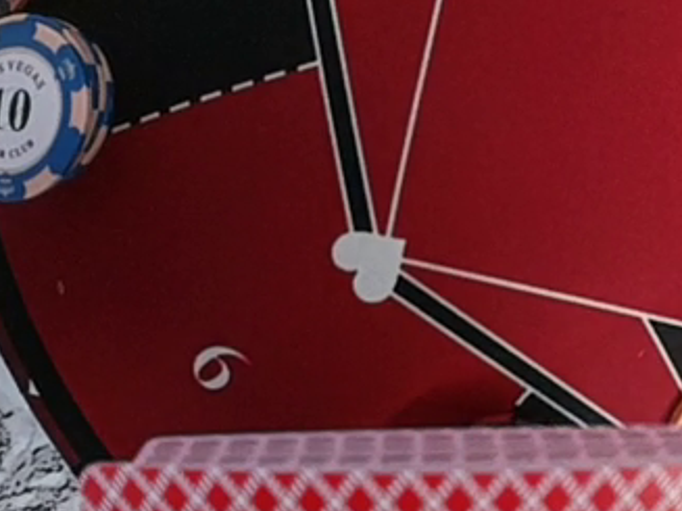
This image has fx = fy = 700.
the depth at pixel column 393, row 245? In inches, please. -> 6.0
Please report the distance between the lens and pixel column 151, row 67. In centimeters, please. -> 15.6
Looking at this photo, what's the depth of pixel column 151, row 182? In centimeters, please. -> 15.9
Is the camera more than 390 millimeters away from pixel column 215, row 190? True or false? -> False.
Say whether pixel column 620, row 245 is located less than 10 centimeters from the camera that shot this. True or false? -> False.
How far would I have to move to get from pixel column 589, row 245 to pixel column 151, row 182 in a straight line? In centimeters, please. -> 10.0
